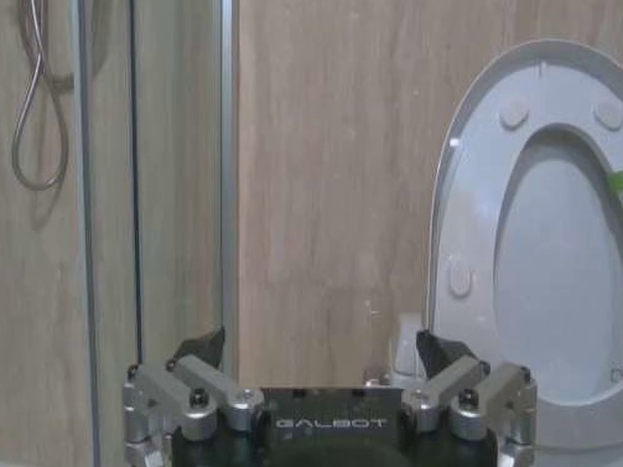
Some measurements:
Operator: Quick one: depth of pixel <429, 193>? Reply in plain English.
Robot: The picture puts pixel <429, 193> at a depth of 35.1 inches.
Operator: Quick one: depth of pixel <481, 331>? Reply in plain English.
Robot: The picture puts pixel <481, 331> at a depth of 22.3 inches.
Operator: Quick one: depth of pixel <17, 449>? Reply in plain English.
Robot: The picture puts pixel <17, 449> at a depth of 42.7 inches.
